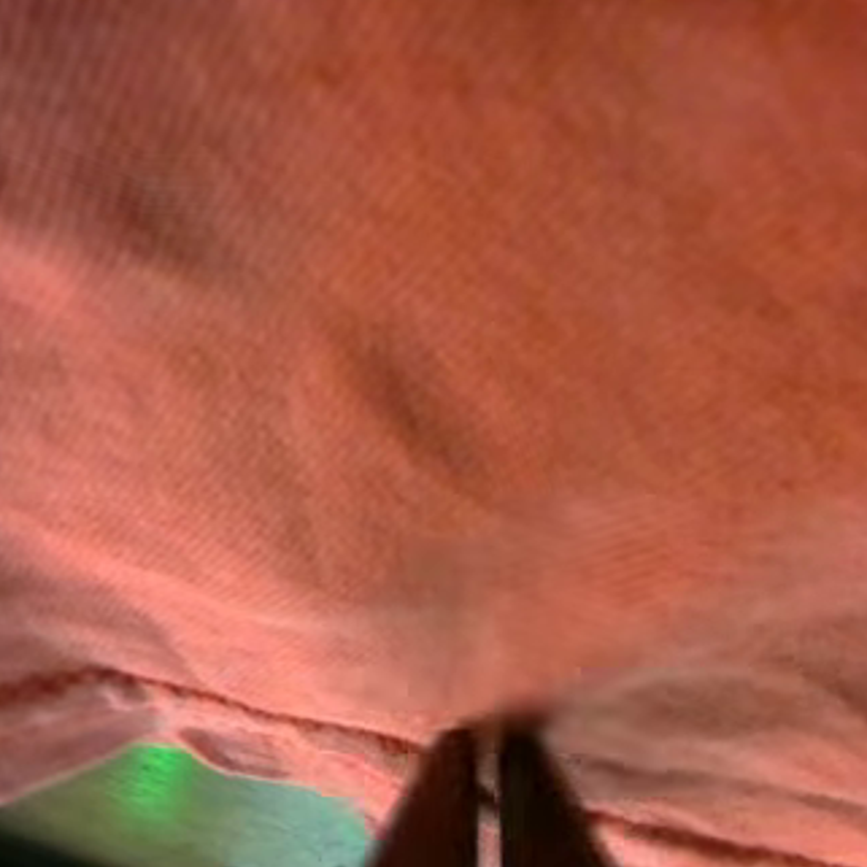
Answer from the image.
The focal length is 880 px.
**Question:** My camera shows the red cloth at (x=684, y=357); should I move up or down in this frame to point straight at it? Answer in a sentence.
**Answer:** That's a move up.

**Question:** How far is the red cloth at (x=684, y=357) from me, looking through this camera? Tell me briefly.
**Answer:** 5.3 centimetres or so.

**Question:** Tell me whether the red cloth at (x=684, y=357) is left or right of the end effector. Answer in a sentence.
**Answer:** I'd say right.

